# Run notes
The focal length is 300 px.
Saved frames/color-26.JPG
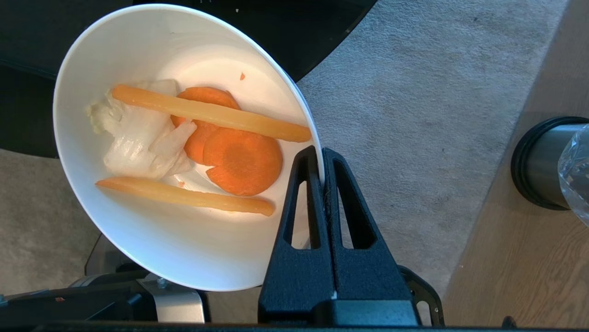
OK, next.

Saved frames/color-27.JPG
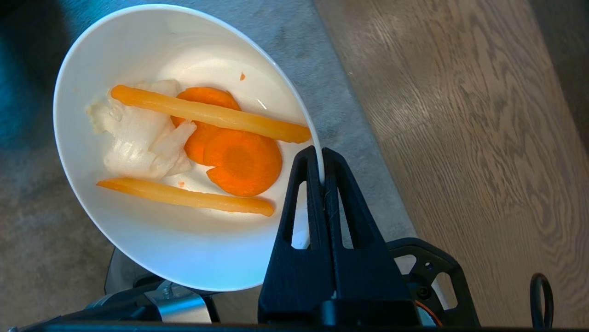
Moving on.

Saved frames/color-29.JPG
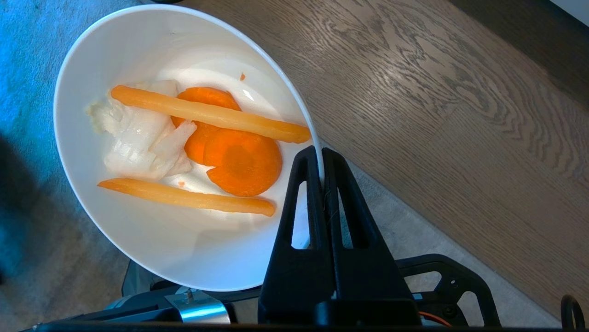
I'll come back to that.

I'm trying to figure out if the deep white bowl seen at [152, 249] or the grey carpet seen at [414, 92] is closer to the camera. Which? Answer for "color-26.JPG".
deep white bowl
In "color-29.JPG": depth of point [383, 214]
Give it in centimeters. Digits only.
76.6
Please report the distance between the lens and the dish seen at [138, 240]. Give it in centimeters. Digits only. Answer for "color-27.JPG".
15.0
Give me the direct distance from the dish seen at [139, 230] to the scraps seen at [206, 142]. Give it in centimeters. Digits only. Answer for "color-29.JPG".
5.6
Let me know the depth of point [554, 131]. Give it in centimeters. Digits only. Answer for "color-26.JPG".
70.2
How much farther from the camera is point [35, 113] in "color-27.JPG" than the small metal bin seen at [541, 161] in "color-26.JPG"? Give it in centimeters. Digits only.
14.1
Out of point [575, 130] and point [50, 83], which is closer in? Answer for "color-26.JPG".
point [50, 83]
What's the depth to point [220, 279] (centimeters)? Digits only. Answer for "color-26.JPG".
14.0
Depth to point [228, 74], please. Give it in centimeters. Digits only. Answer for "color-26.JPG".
14.2
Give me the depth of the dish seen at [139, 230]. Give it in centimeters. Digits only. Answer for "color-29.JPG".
14.8
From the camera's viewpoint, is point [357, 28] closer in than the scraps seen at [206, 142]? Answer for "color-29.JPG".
nope
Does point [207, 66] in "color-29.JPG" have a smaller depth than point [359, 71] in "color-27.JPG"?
yep
